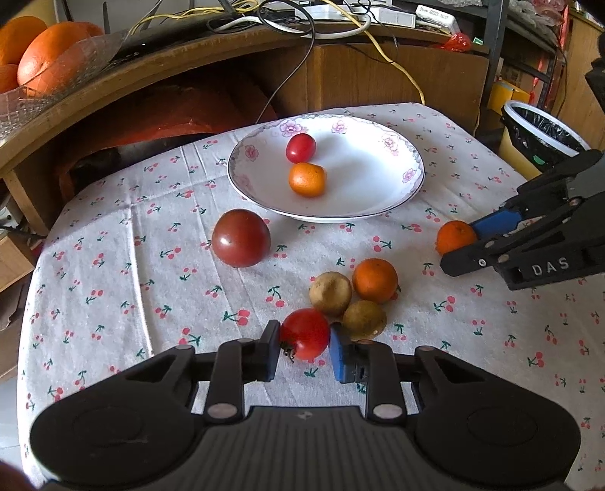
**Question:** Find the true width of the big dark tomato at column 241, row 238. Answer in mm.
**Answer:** 42 mm

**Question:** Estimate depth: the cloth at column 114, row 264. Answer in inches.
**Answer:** 8.2 in

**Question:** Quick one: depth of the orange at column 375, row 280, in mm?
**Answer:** 174 mm

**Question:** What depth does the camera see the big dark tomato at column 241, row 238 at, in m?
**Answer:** 0.184 m

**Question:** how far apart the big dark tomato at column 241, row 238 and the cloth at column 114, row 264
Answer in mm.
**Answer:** 130 mm

